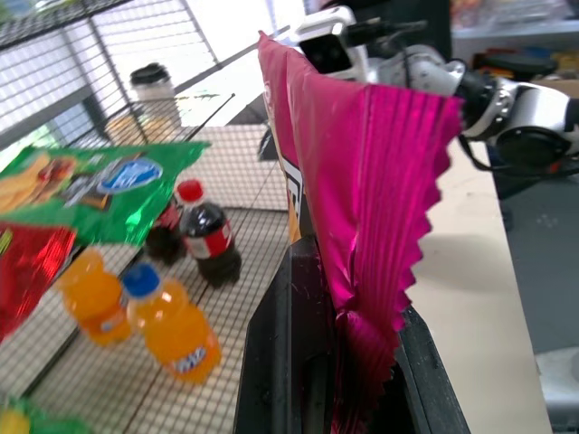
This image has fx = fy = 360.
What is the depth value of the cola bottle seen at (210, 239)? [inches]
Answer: Depth: 16.6 in.
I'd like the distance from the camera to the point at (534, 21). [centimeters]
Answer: 121.5 cm from the camera.
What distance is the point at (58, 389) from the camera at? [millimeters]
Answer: The point at (58, 389) sits about 402 mm away.
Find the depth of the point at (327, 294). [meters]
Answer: The point at (327, 294) sits about 0.067 m away.
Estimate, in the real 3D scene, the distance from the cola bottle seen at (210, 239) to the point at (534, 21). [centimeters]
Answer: About 142.6 cm, straight-line.
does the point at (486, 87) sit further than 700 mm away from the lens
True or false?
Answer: False
